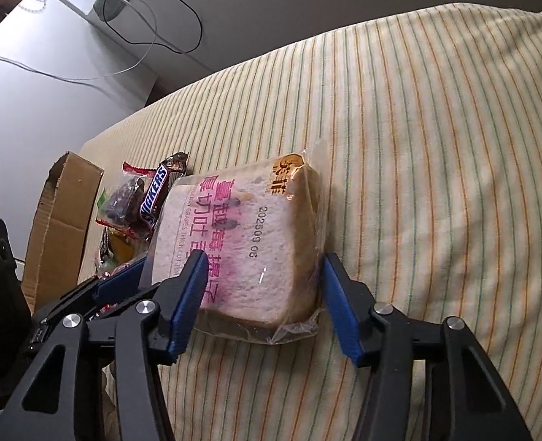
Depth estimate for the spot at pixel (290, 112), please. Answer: approximately 17.5 centimeters
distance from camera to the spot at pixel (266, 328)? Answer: approximately 10.6 centimeters
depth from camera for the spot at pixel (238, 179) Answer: approximately 13.1 centimeters
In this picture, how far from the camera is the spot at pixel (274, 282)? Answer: approximately 10.8 centimeters
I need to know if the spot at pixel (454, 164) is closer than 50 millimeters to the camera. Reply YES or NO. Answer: NO
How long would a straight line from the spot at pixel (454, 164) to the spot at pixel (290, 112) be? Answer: approximately 11.6 centimeters
